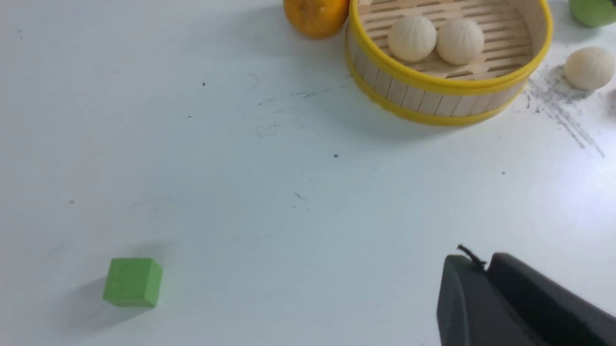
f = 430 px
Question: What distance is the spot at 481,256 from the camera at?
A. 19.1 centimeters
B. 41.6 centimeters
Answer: B

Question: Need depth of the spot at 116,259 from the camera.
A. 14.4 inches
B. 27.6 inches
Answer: A

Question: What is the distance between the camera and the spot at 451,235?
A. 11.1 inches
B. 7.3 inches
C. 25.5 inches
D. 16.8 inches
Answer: D

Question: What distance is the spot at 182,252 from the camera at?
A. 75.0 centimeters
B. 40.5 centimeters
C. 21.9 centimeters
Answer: B

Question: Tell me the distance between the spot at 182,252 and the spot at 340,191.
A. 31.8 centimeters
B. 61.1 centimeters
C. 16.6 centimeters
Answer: C

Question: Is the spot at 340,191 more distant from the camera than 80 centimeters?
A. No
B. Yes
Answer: A

